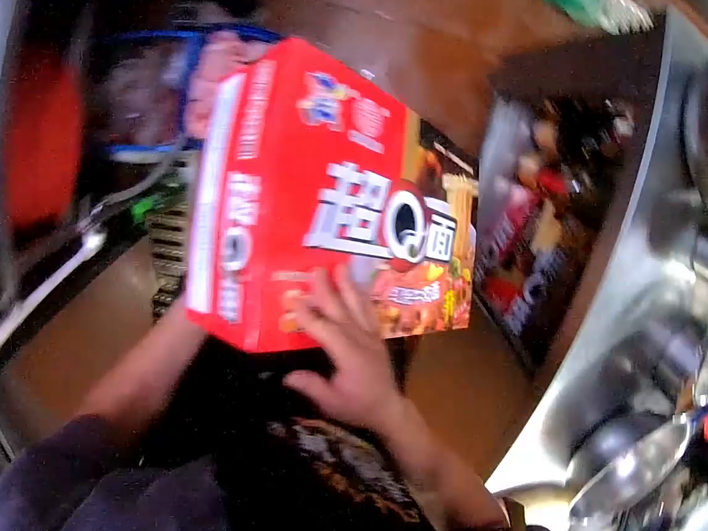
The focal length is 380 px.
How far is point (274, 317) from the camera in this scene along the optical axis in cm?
31.8

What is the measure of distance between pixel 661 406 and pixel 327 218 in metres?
0.756

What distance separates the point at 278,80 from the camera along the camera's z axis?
319 millimetres

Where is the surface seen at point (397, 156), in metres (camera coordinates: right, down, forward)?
(0.051, -0.129, 0.434)

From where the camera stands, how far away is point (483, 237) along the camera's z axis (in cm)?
101.9

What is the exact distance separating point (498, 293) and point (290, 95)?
32.43 inches

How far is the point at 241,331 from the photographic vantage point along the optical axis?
313 mm

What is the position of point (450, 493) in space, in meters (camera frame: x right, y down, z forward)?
(0.107, 0.255, 0.356)

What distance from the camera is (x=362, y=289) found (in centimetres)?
39.0

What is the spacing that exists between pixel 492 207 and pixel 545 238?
0.173 metres

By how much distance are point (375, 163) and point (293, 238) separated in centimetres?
13.9

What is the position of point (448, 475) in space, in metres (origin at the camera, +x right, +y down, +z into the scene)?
(0.105, 0.236, 0.367)

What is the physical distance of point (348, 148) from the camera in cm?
37.2

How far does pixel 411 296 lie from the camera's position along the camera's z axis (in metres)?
0.479

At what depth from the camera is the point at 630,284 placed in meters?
0.460

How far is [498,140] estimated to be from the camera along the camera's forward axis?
94.7 centimetres

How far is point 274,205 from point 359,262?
4.61 inches

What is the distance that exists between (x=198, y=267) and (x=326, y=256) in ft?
0.445
